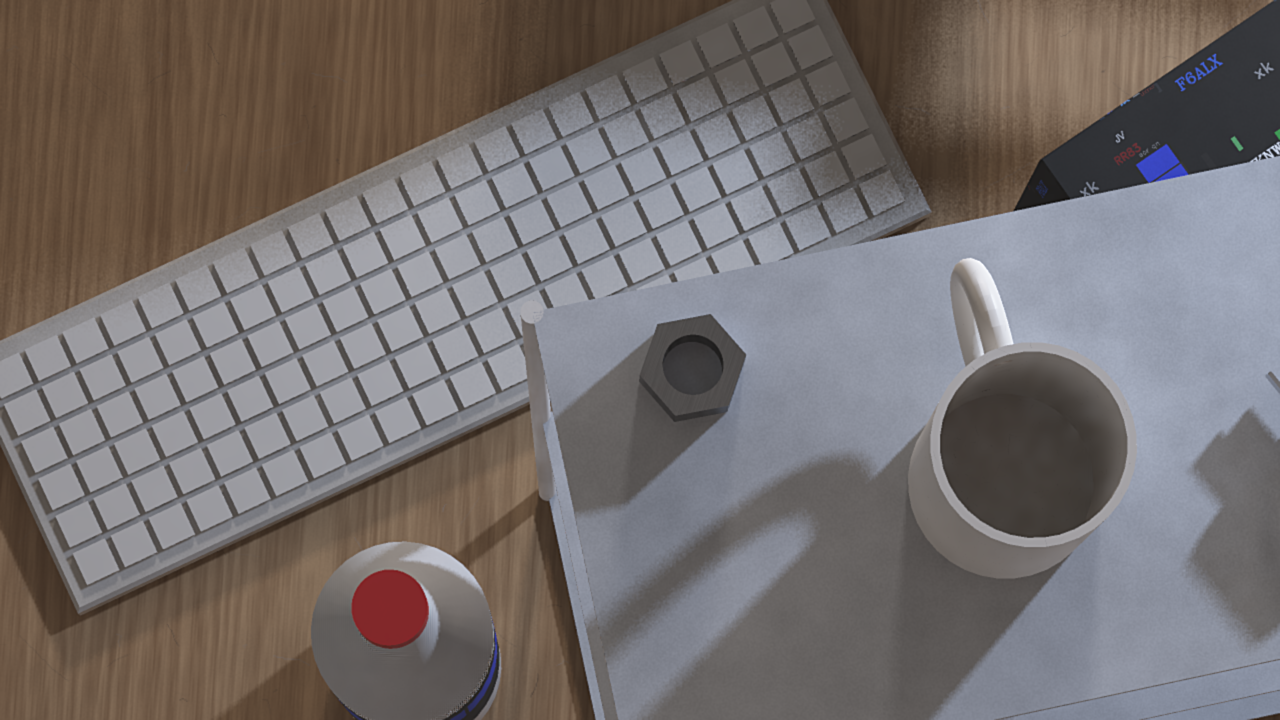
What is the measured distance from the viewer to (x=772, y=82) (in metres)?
2.108

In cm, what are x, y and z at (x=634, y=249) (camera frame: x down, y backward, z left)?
(-5.1, -209.6, 0.3)

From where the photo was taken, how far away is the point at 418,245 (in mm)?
2095

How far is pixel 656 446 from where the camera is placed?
1.555 meters

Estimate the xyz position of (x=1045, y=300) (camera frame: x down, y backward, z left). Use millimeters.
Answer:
(-20, -1564, -140)

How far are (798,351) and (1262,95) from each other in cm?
41.8

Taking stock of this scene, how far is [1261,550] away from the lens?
155.2 centimetres

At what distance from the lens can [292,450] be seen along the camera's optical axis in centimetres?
208.1

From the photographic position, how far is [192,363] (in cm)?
208.6

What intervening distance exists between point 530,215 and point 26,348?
24.0cm

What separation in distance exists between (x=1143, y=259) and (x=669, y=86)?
0.574 meters

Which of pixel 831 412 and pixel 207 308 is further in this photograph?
pixel 207 308

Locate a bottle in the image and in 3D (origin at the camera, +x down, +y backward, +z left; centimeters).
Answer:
(406,636), at (10.9, -178.5, 9.2)

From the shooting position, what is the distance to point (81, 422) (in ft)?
6.830

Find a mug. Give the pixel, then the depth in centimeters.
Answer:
[1017, 445], 155.3 centimeters

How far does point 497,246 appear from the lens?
209.6 cm

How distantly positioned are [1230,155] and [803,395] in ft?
1.334

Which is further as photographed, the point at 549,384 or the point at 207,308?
the point at 207,308

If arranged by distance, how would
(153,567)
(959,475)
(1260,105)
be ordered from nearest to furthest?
(959,475) → (1260,105) → (153,567)
